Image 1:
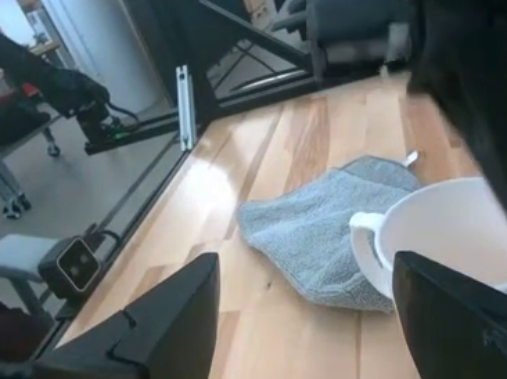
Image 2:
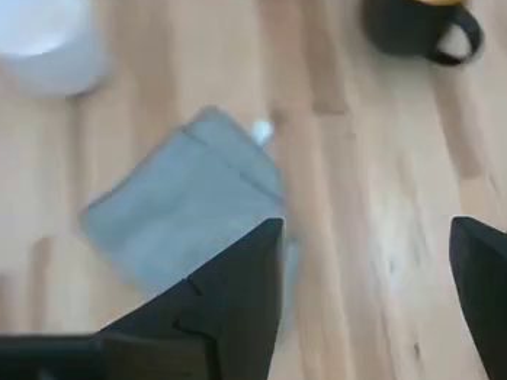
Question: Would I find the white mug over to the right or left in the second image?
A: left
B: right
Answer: A

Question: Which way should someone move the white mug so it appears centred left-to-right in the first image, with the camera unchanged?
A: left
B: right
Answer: A

